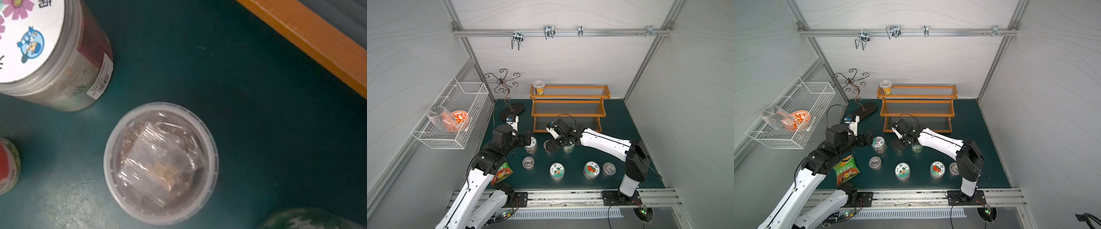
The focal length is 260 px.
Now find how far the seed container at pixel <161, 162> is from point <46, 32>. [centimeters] 9.9 cm
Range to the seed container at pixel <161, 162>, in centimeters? 15.8 cm
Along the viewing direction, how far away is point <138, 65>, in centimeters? 23.1 cm
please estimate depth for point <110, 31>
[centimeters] 23.5 cm
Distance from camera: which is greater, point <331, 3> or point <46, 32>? point <331, 3>
